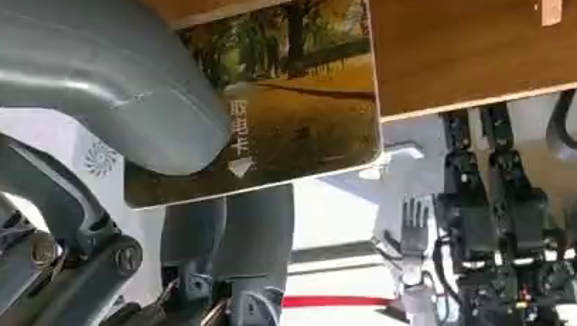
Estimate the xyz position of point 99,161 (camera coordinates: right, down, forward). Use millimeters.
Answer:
(-458, -4, 1448)

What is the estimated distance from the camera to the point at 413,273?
77.71 inches

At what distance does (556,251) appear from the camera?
2.08 metres

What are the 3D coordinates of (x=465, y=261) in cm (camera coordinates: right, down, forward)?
(56.2, 32.1, 200.6)

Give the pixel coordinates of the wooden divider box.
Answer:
(473,31)

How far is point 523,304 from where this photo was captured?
1969 millimetres

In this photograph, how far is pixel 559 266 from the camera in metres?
2.02

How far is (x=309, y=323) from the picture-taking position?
25.738 ft

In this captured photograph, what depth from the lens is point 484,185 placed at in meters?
2.11

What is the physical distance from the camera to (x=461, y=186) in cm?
209.4

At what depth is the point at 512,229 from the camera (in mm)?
2055

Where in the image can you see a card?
(290, 89)
